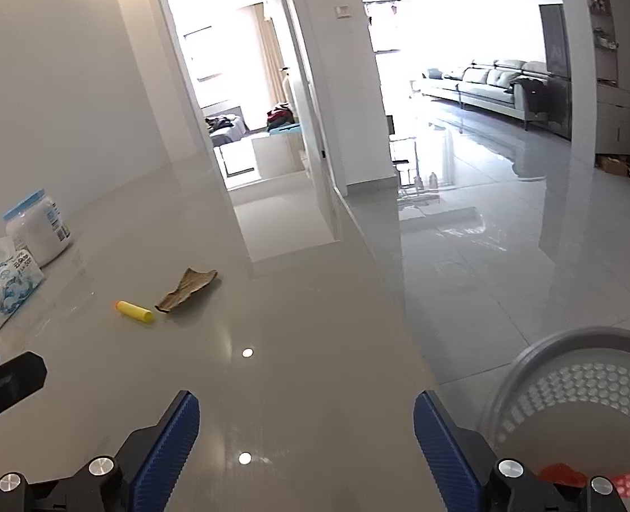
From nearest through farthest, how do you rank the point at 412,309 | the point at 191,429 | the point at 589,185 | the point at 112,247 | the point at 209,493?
the point at 191,429 → the point at 209,493 → the point at 112,247 → the point at 412,309 → the point at 589,185

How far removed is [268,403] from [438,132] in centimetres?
411.2

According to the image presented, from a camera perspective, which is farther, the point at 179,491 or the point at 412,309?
the point at 412,309

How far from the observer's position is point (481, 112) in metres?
4.591

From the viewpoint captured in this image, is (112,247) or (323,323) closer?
(323,323)

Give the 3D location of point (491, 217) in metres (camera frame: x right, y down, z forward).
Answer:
(1.060, -0.268, 1.896)

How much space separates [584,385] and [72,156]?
70.75 inches

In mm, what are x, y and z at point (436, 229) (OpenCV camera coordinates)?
(682, -166, 1866)

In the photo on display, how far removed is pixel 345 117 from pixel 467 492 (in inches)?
92.87

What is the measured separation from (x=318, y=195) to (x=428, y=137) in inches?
141.20

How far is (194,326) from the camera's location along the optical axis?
0.307 meters

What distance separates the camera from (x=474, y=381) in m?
1.004

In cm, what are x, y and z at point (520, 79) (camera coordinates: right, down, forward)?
(252.6, -234.6, 336.4)

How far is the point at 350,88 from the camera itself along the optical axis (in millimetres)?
2092

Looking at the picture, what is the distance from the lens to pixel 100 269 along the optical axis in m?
0.485

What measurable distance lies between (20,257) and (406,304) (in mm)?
1330

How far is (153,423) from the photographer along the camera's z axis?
0.711 ft

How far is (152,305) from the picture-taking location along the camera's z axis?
35.6cm

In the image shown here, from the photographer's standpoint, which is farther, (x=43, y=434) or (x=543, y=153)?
(x=543, y=153)

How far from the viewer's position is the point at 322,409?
0.206 m

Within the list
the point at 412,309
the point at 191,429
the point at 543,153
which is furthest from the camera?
the point at 543,153

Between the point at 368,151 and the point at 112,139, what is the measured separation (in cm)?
165.1

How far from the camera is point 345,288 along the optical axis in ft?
1.019
